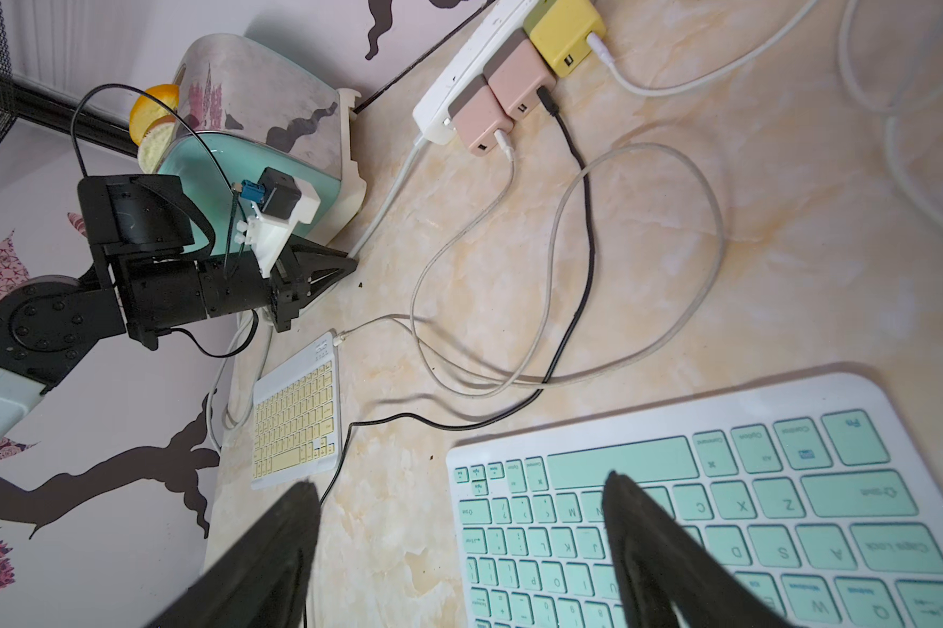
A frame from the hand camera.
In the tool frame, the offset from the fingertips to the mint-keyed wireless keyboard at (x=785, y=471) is 0.148 m right, 0.051 m down and 0.051 m forward.
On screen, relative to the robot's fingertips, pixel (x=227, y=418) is higher.
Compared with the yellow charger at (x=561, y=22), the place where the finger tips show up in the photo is lower.
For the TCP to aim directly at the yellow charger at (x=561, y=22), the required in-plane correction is 0.073 m right and 0.138 m up.
